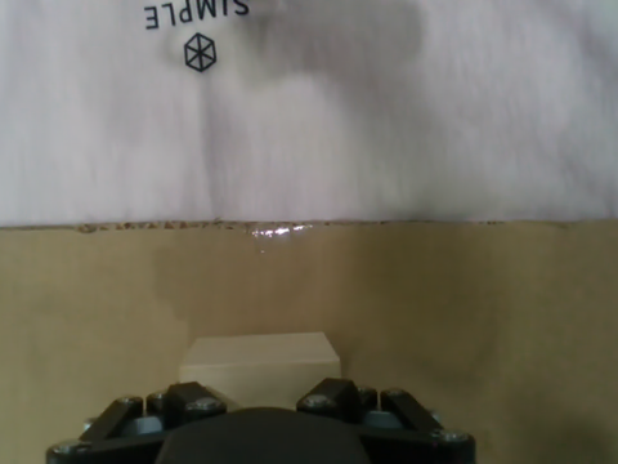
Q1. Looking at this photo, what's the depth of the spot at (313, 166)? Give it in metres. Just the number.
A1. 0.286

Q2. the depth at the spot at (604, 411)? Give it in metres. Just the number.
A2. 0.289

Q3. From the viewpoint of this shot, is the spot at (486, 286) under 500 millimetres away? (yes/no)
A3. Yes.

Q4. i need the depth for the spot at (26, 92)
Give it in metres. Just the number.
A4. 0.282

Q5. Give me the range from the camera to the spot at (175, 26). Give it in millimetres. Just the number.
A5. 283

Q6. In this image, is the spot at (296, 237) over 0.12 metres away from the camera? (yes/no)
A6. Yes.

